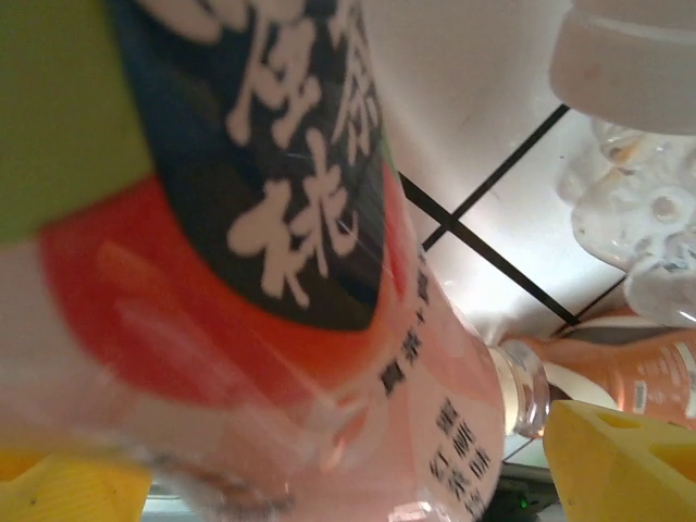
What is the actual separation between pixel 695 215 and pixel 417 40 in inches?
2.98

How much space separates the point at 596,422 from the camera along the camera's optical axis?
0.077m

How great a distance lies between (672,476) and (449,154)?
0.253ft

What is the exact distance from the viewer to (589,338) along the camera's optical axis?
0.174 metres

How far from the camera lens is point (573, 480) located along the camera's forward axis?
0.082 meters

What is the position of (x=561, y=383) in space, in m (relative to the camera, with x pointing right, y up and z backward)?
(0.080, -0.045, -0.159)

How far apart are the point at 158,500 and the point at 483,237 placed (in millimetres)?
158

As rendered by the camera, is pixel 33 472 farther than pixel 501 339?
No

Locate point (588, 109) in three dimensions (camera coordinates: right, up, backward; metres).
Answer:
(0.040, 0.025, -0.070)

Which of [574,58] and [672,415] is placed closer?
[574,58]

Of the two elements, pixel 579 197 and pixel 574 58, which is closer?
pixel 574 58

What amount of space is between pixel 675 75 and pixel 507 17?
40mm

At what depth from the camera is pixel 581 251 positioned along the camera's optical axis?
0.154 m

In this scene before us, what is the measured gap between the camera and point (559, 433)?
3.41 inches

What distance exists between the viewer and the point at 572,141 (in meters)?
0.118

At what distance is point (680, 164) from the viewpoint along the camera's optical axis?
0.103 m

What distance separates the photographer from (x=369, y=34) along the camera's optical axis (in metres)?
0.083
